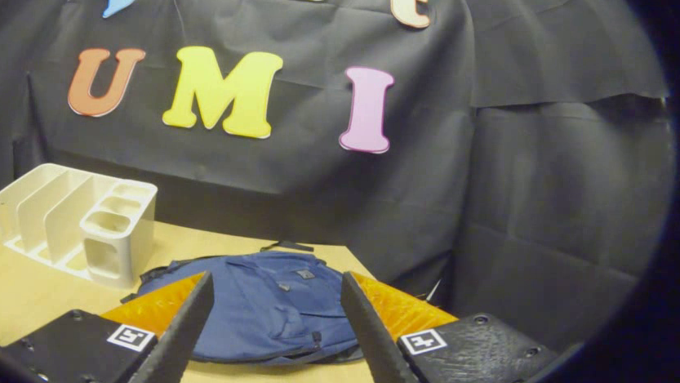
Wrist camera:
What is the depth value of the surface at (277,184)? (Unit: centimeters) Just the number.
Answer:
78.4
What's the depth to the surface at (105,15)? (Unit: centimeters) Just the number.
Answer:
48.4
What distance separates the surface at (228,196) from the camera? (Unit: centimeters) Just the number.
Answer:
75.7
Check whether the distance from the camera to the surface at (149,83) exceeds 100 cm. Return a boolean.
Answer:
False
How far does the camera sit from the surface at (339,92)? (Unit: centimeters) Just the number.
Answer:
78.2
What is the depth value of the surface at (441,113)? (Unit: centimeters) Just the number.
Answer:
84.0
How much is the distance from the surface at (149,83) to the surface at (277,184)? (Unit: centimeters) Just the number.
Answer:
56.3
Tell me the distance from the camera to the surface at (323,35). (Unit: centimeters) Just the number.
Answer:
75.5
